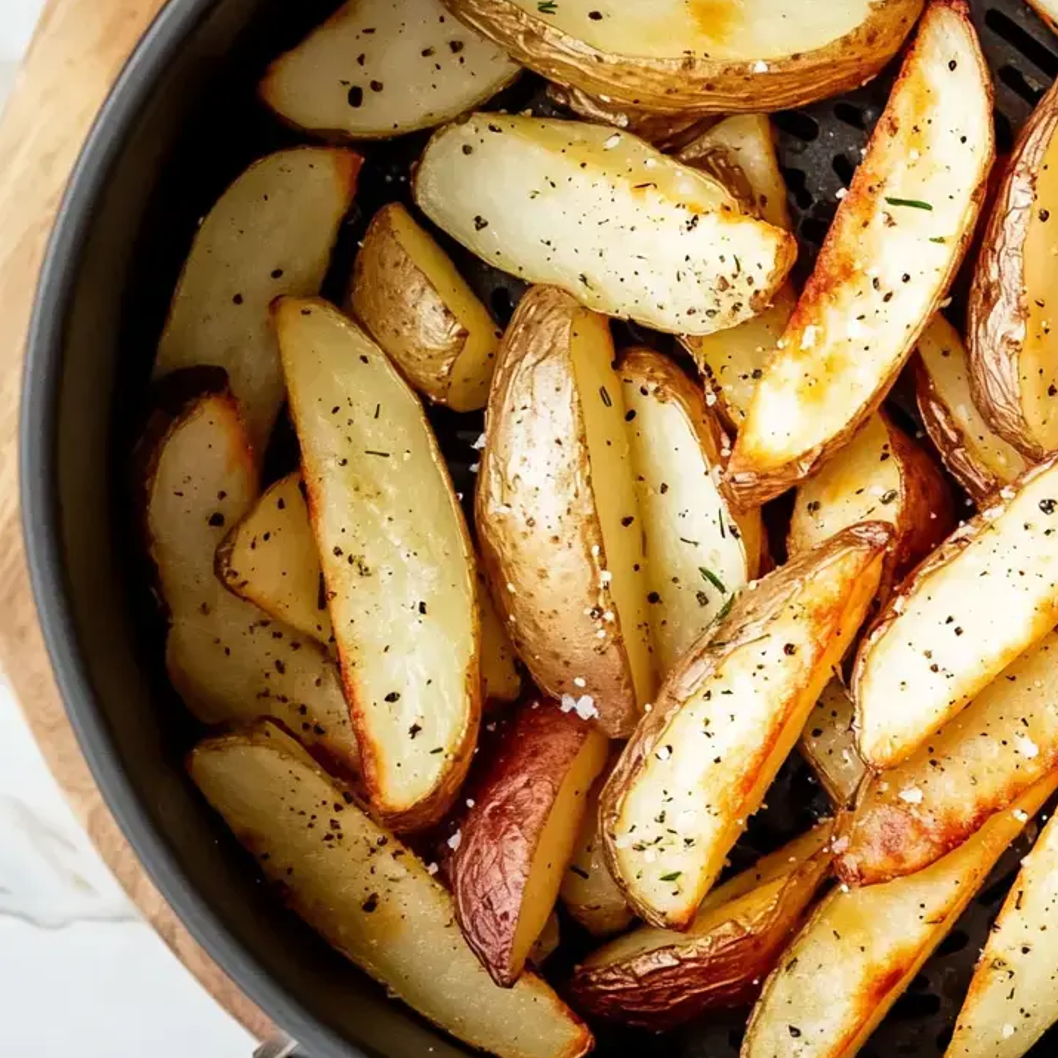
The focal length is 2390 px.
[request] How far back from the lens is the perforated basket bottom located at (814,191)?
[reply] 0.389 metres
[request] what is distance of the potato wedge located at (386,558) to the camera
[reply] 0.360 metres
[request] Along the viewing direction, how far away is the point at (774,990)?
[reply] 0.366 metres
